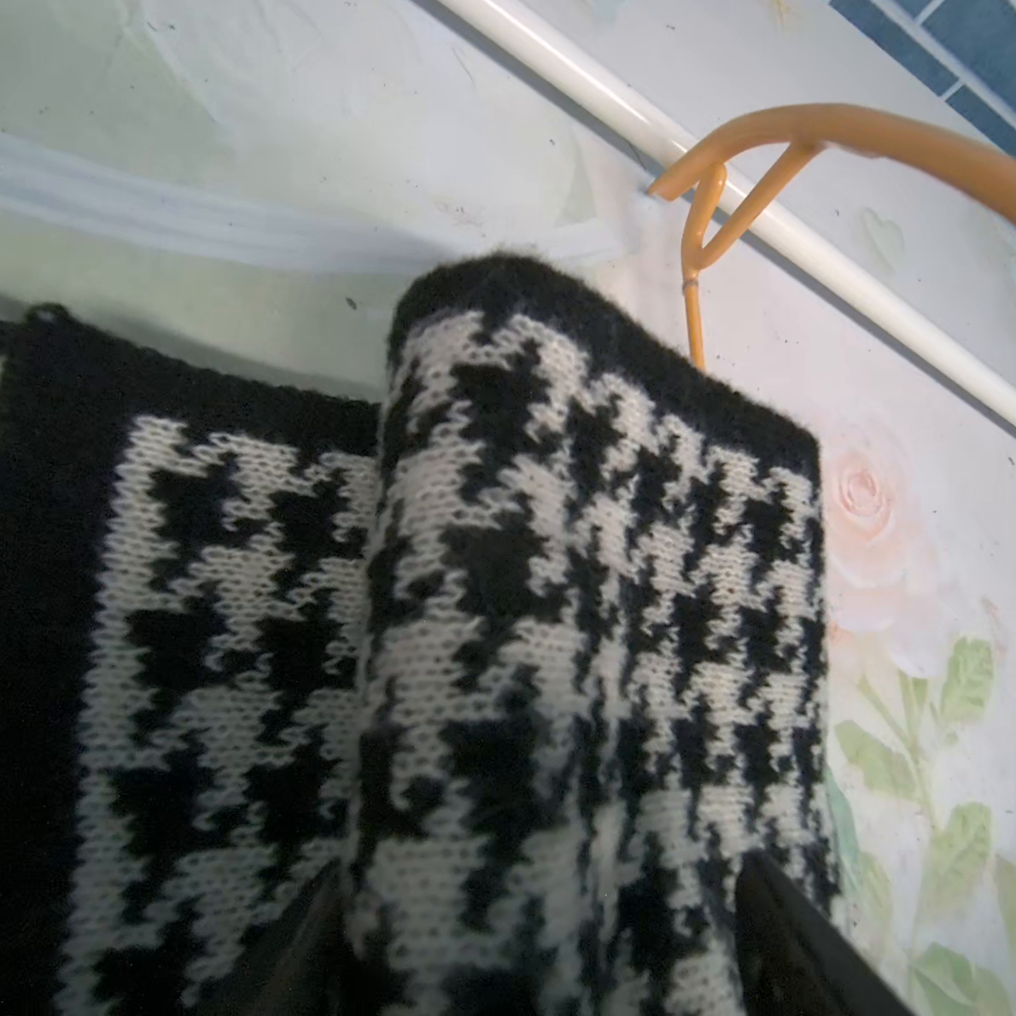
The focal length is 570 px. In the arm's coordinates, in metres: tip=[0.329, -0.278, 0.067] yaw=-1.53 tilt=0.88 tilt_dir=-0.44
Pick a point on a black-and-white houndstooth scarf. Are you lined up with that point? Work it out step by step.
Black-and-white houndstooth scarf: at (176, 633)
Going straight down, the gripper lands at: (439, 819)
Error right in the image ~ -0.060 m
Error up in the image ~ 0.036 m
Image right, in the arm's axes = (cos(yaw), sin(yaw)) = (cos(-1.53), sin(-1.53)) = (0.041, -0.999)
Image up, in the arm's axes = (-sin(yaw), cos(yaw)) = (0.999, 0.041)
Move = error right * image right + error up * image up = -0.060 * (0.041, -0.999) + 0.036 * (0.999, 0.041) = (0.034, 0.061) m
Goal = tip + move = (0.329, -0.278) + (0.034, 0.061) = (0.363, -0.217) m
Length of the move = sqrt(0.034**2 + 0.061**2) = 0.070 m
Lined up (within 0.02 m)? 0.070 >= 0.02, so no
